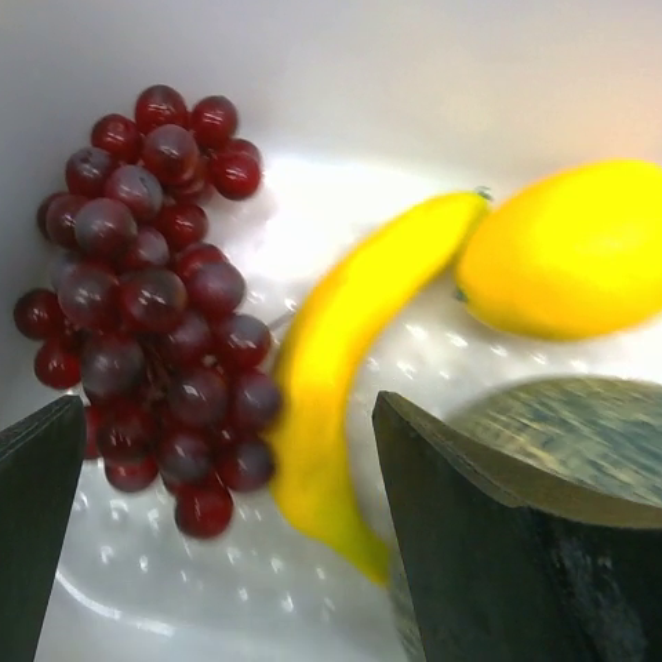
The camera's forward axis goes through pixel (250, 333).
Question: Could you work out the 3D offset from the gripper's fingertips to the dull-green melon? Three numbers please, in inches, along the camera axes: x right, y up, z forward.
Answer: (3.4, -0.1, -0.6)

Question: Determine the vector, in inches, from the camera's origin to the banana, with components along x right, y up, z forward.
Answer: (1.5, -0.5, 7.9)

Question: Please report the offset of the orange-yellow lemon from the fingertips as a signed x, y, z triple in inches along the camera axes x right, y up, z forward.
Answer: (4.7, 1.9, 1.4)

